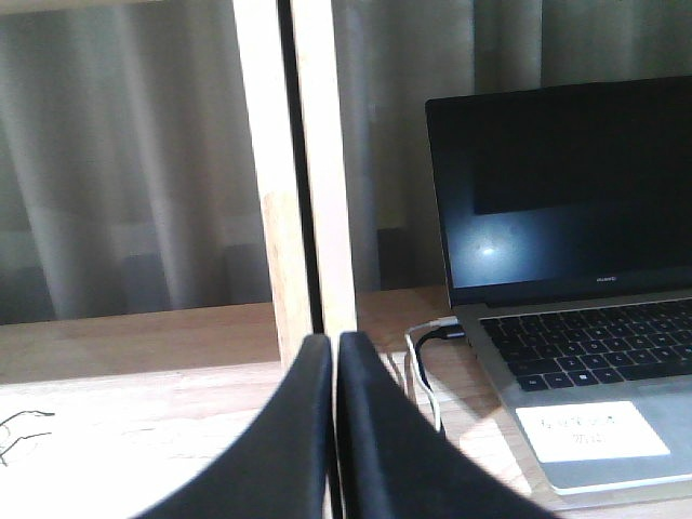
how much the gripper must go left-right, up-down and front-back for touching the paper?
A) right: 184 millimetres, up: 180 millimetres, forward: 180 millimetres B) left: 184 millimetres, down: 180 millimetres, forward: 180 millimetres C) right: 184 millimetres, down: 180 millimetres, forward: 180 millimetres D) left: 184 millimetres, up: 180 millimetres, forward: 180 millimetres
C
